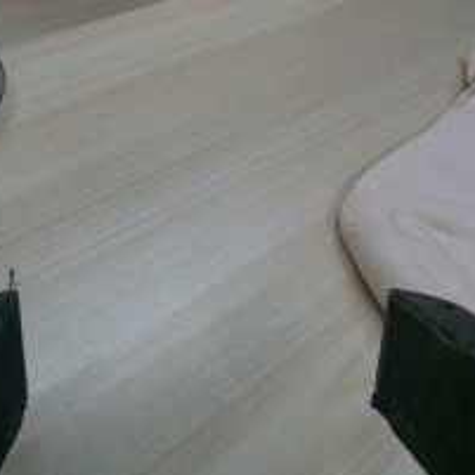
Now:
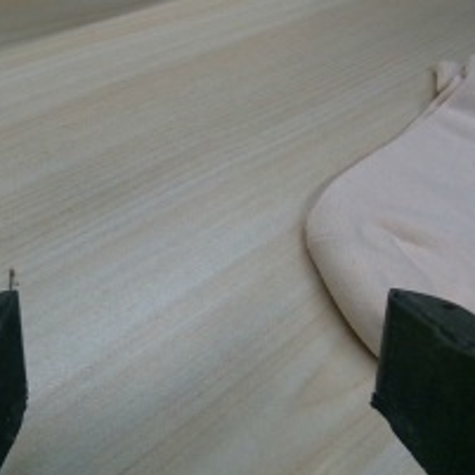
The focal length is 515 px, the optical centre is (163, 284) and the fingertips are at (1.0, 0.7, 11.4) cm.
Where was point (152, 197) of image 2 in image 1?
[188, 185]
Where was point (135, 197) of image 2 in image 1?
[171, 185]
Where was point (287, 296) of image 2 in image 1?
[322, 285]
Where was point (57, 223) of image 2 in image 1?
[95, 210]
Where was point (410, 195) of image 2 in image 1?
[443, 186]
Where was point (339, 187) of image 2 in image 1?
[372, 177]
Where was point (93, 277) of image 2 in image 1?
[132, 264]
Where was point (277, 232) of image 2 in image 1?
[312, 221]
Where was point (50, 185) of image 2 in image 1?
[88, 172]
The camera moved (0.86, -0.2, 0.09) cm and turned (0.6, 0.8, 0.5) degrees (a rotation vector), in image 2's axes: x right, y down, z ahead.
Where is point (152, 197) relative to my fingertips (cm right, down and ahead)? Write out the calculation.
Same point in image 1: (188, 185)
Lens distortion: small
Without the rotation = (188, 185) rotated by (-0.6, -0.8, -0.5) degrees = (180, 190)
Parallax in x = 180 − 152 = 28 px
Pixels from centre = 180 − 163 = 17 px
Depth = (focal length × move right − pixels from centre × move ahead) ÷ parallax = (515 × 0.86 − 17 × 0.09) ÷ 28 = (442.9 − 1.53) ÷ 28 = 441.37 ÷ 28 = 15.8 cm
Right of the camera = (x − centre x) × depth ÷ focal length = (152 − 163) × 15.8 ÷ 515 = -0.3 cm
Down from the camera = (y − centre y) × depth ÷ focal length = (197 − 284) × 15.8 ÷ 515 = -2.7 cm
Offset = (right, down, depth) − fingertips = (-0.3, -2.7, 15.8) − (1.0, 0.7, 11.4) = (-1.3, -3.4, 4.4) cm
Would the fingertips close on that exact spot? no
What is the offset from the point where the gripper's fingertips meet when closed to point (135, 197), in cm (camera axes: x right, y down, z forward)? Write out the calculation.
Same point in image 1: (171, 185)
Lens distortion: small
Without the rotation = (171, 185) rotated by (-0.6, -0.8, -0.5) degrees = (163, 191)
Parallax in x = 163 − 135 = 28 px
Pixels from centre = 163 − 163 = 0 px
Depth = (focal length × move right − pixels from centre × move ahead) ÷ parallax = (515 × 0.86 − 0 × 0.09) ÷ 28 = (442.9 − 0) ÷ 28 = 442.9 ÷ 28 = 15.8 cm
Right of the camera = (x − centre x) × depth ÷ focal length = (135 − 163) × 15.8 ÷ 515 = -0.9 cm
Down from the camera = (y − centre y) × depth ÷ focal length = (197 − 284) × 15.8 ÷ 515 = -2.7 cm
Offset = (right, down, depth) − fingertips = (-0.9, -2.7, 15.8) − (1.0, 0.7, 11.4) = (-1.9, -3.4, 4.4) cm
Would the fingertips close on that exact spot? no
